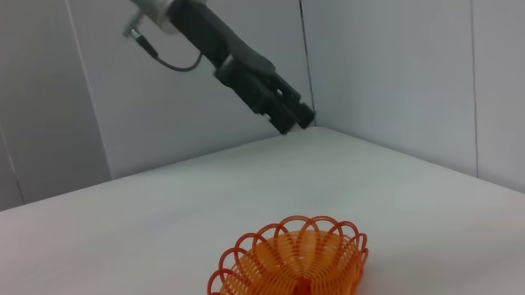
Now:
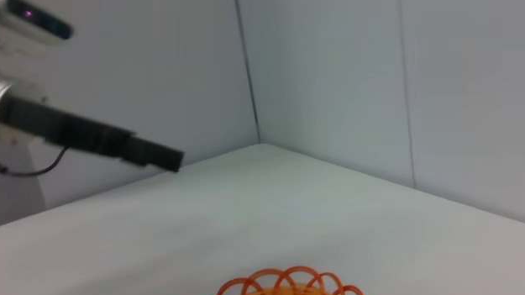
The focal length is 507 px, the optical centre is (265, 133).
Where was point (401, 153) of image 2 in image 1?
[466, 141]
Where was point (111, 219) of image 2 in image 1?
[172, 191]
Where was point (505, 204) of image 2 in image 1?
out of view
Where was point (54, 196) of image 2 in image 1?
[118, 166]
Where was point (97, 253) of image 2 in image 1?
[160, 221]
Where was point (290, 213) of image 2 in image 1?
[347, 196]
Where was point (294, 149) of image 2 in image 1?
[351, 133]
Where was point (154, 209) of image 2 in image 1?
[213, 184]
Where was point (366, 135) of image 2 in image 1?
[429, 122]
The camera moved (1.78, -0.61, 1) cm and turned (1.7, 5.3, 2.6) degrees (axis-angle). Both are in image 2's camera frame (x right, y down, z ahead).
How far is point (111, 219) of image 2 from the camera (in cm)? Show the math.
Same point in image 1: (172, 191)
Lens distortion: small
With the camera's turn undone = (172, 191) rotated by (-1.7, -5.3, -2.6) degrees = (125, 213)
Parallax in x = 125 - 111 = 14 px
Pixels from centre = 125 - 265 = -140 px
Depth = (focal length × move right - pixels from centre × move ahead) / parallax = (507 × 1.78 - (-140) × 1) / 14 = (902.46 - (-140)) / 14 = 1042.46 / 14 = 74.5 cm
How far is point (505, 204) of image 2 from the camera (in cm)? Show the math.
Same point in image 1: out of view, so can't triangulate
Depth ≈ 54.7 cm
